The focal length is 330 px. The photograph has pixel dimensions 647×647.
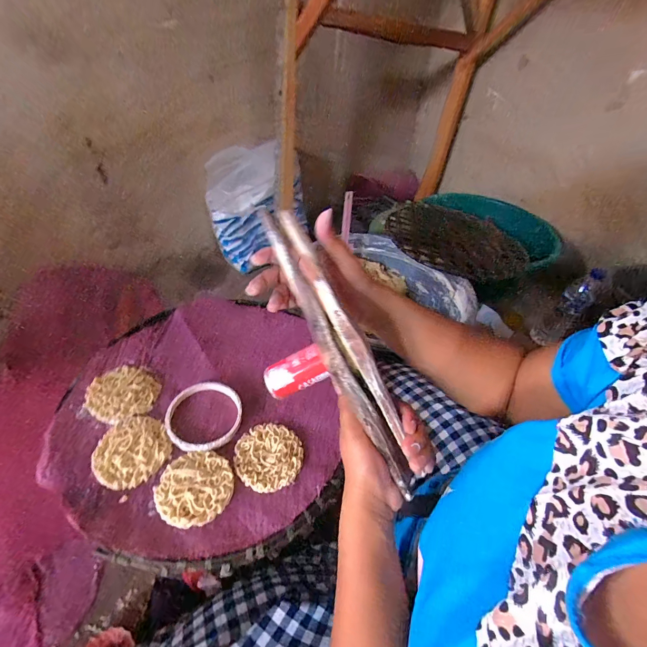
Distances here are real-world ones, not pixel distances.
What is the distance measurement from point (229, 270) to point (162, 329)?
55.2 cm

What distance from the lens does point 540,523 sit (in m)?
0.206

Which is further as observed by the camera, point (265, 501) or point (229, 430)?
point (229, 430)

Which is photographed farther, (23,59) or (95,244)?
(95,244)

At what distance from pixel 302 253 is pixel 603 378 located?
247mm

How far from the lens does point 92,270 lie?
84.7 centimetres

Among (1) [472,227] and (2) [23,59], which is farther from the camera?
(1) [472,227]

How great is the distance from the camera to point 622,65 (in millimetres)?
700

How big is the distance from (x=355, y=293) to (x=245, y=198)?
2.274ft

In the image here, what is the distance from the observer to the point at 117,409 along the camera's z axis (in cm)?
38.6

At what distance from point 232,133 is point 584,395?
945 mm

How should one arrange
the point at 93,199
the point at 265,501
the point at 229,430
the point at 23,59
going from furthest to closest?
the point at 93,199, the point at 23,59, the point at 229,430, the point at 265,501

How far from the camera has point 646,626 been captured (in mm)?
147

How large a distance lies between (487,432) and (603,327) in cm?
26.5

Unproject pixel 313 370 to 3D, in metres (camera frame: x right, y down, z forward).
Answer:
(-0.009, 0.043, 0.298)

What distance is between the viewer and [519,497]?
0.232 meters

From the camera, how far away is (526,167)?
1.027 metres

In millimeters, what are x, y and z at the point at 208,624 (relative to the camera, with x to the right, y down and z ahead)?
(-122, 320, 349)

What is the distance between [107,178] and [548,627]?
100.1 centimetres

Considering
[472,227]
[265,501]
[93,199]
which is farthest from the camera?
[472,227]

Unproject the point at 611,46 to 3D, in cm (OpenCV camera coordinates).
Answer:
(56.2, -54.0, 64.0)

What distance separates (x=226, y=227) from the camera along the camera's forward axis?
2.974ft

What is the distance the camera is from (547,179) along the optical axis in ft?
3.438
